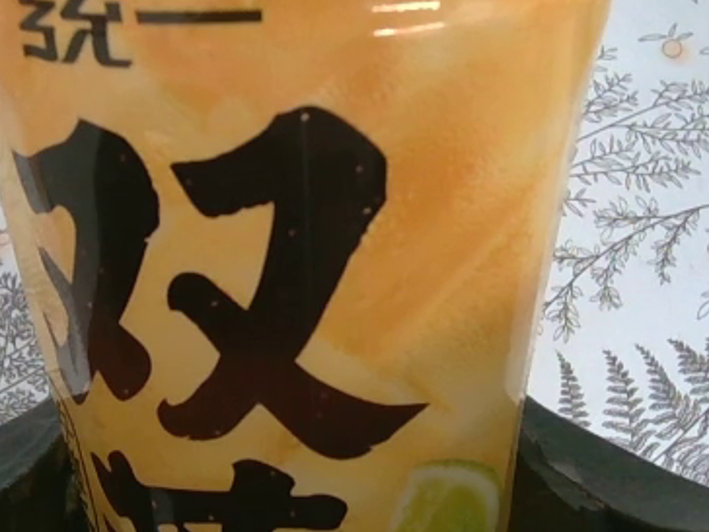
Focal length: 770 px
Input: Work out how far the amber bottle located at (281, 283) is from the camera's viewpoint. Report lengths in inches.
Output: Somewhere near 2.8 in.
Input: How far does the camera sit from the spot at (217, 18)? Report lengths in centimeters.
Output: Maybe 6.0 cm.
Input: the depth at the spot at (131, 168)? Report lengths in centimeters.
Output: Its depth is about 6.6 cm.
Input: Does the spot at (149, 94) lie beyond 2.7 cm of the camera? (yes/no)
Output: Yes
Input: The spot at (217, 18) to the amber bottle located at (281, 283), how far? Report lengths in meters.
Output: About 0.024 m.
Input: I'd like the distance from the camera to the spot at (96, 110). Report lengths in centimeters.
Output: 6.4 cm.
